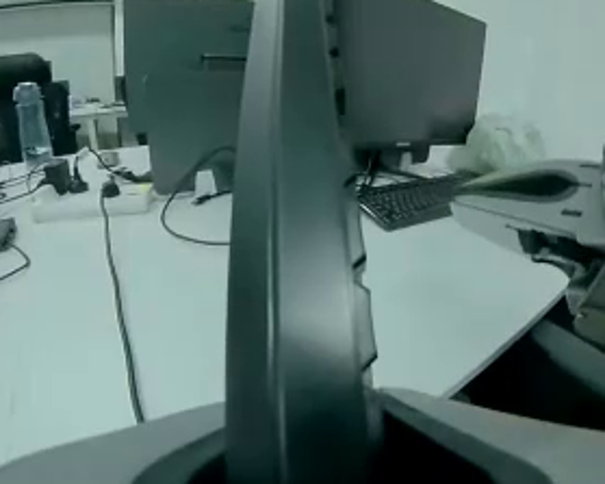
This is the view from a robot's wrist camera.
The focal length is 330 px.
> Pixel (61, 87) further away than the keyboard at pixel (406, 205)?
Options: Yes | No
Yes
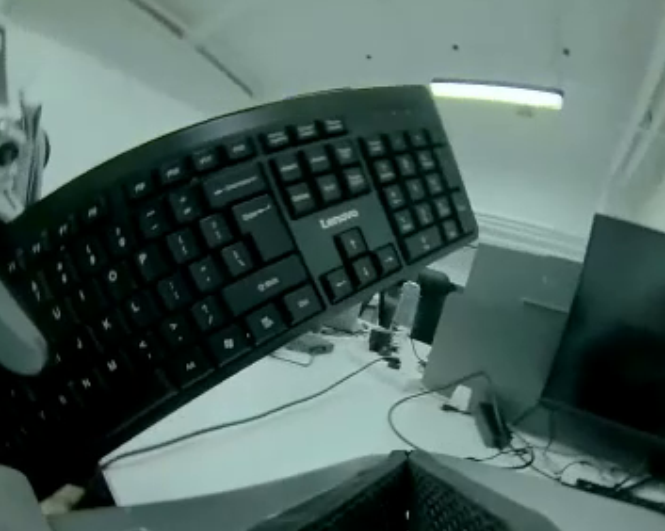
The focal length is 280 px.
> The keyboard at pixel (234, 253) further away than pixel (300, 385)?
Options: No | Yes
No
